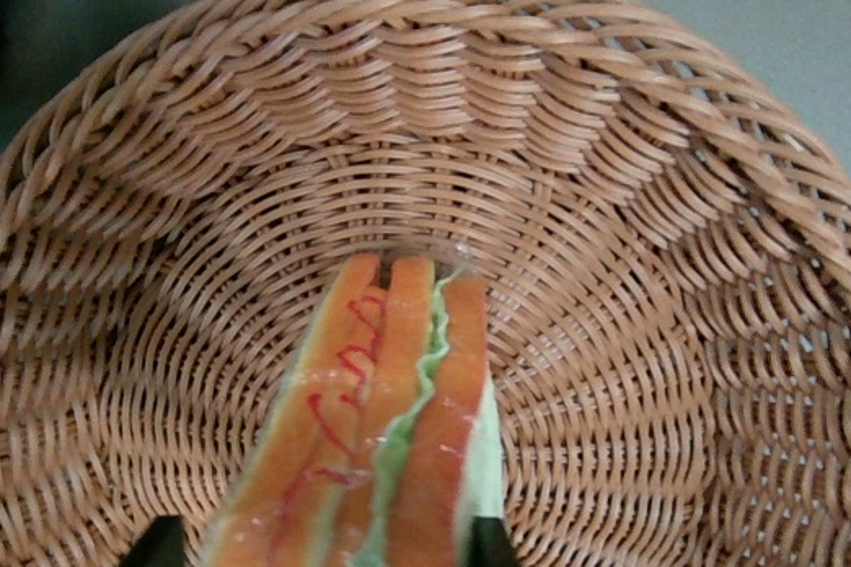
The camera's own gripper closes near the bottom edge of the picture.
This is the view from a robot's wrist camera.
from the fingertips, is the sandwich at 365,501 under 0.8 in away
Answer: No
